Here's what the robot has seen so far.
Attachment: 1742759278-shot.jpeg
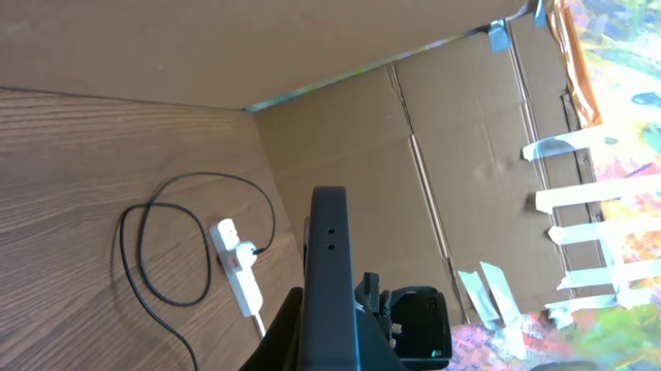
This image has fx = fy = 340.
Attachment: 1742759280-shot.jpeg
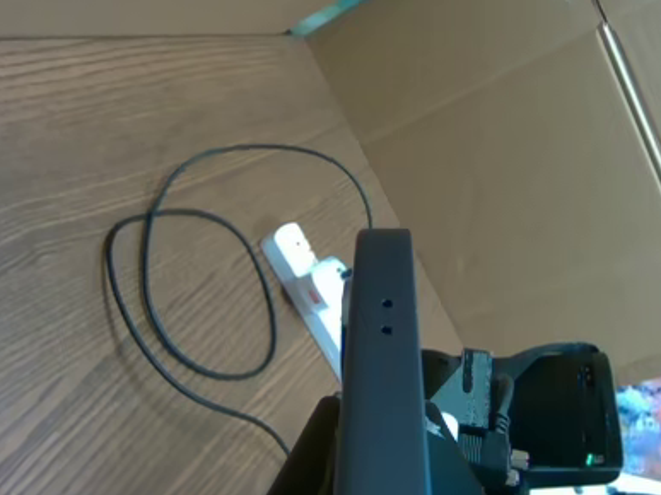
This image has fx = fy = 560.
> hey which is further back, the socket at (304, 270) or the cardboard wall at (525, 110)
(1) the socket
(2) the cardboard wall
2
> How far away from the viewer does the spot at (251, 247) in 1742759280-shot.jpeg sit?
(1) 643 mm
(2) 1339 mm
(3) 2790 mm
1
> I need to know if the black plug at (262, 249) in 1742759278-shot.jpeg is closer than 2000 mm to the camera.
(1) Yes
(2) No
1
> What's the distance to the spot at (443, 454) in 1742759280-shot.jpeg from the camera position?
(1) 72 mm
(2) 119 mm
1
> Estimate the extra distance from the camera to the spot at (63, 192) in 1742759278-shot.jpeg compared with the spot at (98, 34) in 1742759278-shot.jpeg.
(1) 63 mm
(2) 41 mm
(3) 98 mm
1
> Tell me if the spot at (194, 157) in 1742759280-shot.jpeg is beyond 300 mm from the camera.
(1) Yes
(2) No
1
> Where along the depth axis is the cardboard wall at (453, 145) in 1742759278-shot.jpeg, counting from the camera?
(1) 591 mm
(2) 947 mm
2
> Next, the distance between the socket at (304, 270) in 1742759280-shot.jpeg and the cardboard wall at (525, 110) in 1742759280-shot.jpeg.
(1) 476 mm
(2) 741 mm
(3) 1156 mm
1
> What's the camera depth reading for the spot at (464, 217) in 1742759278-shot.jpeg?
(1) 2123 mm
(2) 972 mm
2
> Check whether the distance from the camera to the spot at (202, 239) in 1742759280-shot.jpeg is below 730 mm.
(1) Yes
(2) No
1
